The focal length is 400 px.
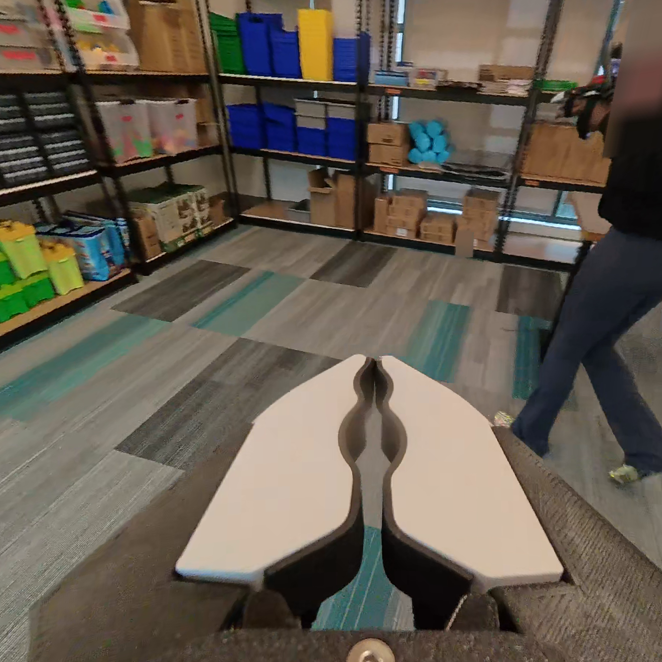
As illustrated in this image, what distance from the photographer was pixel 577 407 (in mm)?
1772

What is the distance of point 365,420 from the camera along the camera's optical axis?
179.3 cm

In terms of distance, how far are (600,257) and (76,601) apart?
1310 millimetres

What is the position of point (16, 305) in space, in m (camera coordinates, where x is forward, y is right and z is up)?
(2.417, -1.656, 0.102)

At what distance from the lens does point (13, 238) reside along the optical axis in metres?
2.346

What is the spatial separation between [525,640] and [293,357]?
2.164 m

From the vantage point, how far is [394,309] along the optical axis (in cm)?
268.2

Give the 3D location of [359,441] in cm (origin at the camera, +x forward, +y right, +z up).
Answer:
(10.1, 0.8, -2.9)

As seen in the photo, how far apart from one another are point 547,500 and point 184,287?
10.114ft

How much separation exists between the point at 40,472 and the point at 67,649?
1897 mm

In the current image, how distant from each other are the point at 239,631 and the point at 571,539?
5.5cm

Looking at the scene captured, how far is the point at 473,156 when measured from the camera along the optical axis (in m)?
3.385

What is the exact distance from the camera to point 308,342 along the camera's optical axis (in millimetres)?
2327

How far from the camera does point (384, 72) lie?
3192 mm

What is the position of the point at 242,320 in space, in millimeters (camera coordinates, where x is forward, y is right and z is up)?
(2560, -514, 39)

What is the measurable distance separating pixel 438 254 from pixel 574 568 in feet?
12.106

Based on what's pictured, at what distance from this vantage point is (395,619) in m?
1.020

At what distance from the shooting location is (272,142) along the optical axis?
12.489 feet
